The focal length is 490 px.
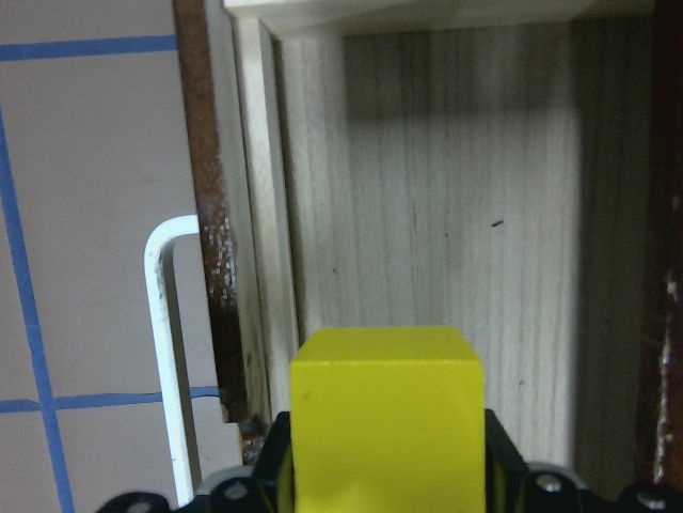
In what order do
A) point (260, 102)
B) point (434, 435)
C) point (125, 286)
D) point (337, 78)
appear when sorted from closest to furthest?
point (434, 435) → point (260, 102) → point (337, 78) → point (125, 286)

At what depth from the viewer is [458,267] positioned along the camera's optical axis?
223 mm

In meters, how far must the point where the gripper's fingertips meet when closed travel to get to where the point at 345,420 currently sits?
0.040

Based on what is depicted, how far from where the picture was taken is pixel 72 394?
1.175 feet

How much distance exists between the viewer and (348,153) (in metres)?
0.211

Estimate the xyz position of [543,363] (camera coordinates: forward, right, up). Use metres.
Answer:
(0.233, 0.094, -0.050)

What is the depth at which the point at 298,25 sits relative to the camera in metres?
0.180

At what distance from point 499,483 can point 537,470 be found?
0.051 feet

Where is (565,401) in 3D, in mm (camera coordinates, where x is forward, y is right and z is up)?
(237, 106, -68)

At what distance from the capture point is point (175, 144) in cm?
32.8

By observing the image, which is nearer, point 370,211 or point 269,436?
point 269,436

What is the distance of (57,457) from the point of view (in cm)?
36.7

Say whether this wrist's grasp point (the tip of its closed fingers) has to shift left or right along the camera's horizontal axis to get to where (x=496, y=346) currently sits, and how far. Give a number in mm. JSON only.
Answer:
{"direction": "right", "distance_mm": 59}

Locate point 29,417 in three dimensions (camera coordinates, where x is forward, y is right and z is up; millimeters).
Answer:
(360, -230, -116)

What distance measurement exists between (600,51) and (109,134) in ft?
0.941

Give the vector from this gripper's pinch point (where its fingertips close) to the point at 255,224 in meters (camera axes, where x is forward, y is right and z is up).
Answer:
(0.018, -0.044, 0.070)

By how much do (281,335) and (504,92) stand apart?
0.445 feet

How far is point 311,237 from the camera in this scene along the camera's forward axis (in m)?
0.218

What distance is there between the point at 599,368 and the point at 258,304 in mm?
164

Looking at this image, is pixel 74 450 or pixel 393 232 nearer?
pixel 393 232

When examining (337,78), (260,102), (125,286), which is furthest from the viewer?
(125,286)

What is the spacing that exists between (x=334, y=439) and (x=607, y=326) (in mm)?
162

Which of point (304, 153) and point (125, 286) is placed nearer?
point (304, 153)

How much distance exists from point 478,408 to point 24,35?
350mm

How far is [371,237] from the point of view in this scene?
219 mm

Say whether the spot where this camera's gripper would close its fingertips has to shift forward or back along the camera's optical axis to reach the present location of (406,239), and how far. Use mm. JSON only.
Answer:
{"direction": "forward", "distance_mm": 59}

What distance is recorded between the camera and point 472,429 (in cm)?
12.4
